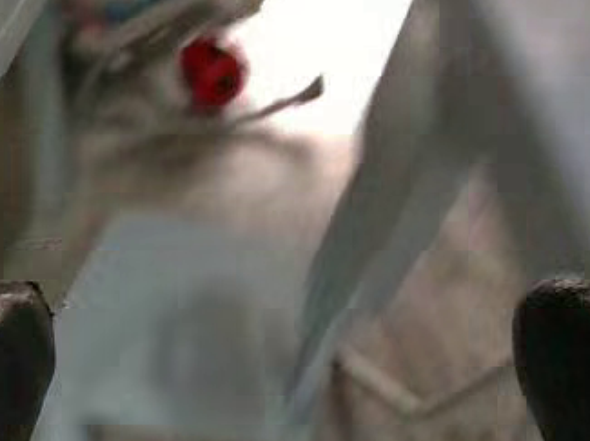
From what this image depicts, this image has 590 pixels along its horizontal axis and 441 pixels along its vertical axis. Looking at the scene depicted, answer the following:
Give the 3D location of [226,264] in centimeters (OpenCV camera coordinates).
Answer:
(-8.0, 5.0, 84.4)

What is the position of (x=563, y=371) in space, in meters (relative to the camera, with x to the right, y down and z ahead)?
(0.033, 0.018, 0.091)

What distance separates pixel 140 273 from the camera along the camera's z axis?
809 mm

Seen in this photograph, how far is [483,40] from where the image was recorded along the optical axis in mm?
304

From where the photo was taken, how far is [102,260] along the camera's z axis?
2.675 ft

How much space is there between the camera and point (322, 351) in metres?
0.655

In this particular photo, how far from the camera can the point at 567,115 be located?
9.71 inches

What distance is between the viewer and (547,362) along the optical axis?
95mm

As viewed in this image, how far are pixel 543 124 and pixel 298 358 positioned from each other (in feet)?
1.771

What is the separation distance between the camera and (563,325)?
0.304 ft

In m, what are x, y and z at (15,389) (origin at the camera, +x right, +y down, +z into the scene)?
(-0.033, 0.020, 0.084)

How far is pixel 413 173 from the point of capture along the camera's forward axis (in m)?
0.477

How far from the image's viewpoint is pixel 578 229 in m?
0.195
